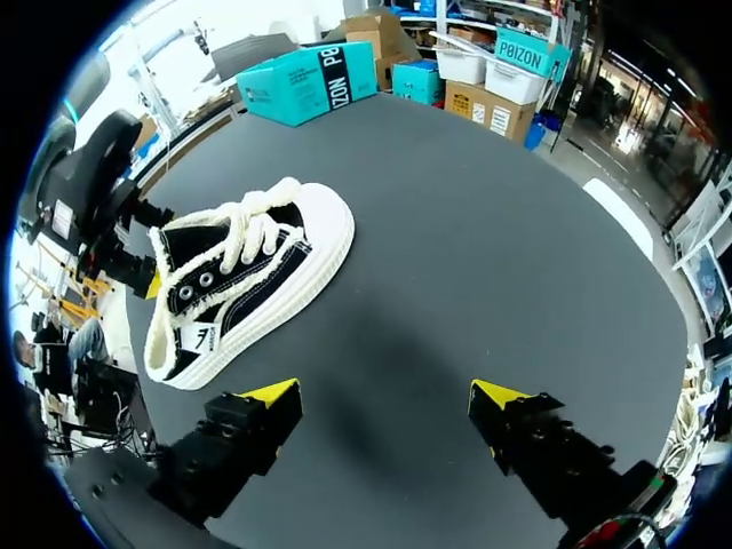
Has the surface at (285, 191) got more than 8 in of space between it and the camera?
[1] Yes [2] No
[2] No
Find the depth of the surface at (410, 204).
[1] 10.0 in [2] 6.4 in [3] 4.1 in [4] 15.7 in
[1] 10.0 in
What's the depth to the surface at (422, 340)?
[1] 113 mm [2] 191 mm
[2] 191 mm
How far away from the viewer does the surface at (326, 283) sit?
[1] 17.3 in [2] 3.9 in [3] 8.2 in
[3] 8.2 in
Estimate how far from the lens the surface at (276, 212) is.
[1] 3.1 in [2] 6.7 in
[2] 6.7 in
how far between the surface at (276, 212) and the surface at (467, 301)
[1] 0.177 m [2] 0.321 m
[1] 0.177 m
